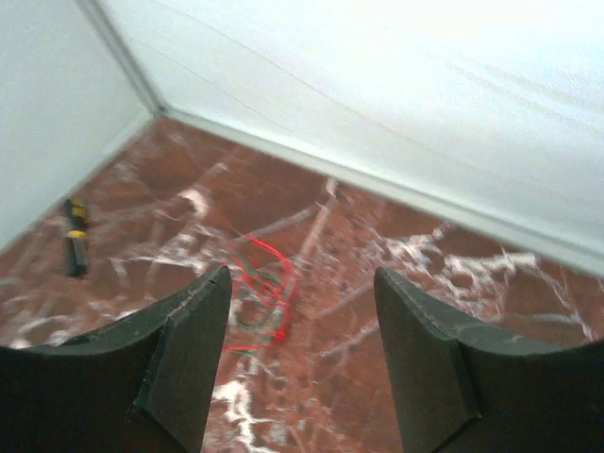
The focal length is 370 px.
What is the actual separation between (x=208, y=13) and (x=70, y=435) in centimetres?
50.0

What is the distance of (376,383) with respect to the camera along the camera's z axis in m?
0.102

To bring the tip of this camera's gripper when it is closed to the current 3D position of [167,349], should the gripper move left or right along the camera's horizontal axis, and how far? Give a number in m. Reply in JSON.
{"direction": "left", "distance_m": 0.025}

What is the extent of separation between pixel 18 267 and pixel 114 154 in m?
0.238

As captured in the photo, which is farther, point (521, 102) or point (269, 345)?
point (269, 345)

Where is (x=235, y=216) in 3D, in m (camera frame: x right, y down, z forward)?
(-0.095, -0.018, 0.508)

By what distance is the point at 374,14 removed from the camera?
1.043ft

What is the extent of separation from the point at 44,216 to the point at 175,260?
28.7cm

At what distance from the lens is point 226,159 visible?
0.583 meters

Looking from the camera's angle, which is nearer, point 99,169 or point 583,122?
point 583,122

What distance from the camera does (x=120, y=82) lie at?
68.2 centimetres

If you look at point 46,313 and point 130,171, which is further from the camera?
point 130,171

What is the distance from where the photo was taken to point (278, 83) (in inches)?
18.66

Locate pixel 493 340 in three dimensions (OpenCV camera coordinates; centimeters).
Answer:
(3.5, 2.1, 6.9)

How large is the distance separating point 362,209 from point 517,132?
19.2 cm

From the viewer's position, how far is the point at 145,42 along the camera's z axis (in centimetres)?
60.6

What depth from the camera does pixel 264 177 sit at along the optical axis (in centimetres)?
53.9

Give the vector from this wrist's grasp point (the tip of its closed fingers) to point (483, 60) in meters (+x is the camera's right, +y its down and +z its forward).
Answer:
(0.150, -0.154, 0.147)

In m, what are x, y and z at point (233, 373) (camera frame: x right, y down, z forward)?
(-0.074, 0.150, 0.383)

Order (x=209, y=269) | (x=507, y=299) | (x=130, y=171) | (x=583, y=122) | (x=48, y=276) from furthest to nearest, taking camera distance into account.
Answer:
(x=130, y=171) > (x=48, y=276) > (x=209, y=269) > (x=507, y=299) > (x=583, y=122)

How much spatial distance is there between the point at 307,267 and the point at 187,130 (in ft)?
1.218

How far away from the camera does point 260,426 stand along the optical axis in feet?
1.142

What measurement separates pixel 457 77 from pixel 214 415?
0.389m

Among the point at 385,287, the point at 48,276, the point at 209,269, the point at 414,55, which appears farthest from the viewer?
the point at 48,276

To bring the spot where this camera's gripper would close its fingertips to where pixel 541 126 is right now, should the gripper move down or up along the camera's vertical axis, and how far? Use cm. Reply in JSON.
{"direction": "up", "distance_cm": 10.5}

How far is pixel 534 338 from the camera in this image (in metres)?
0.340

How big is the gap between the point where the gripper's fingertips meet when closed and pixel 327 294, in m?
0.270
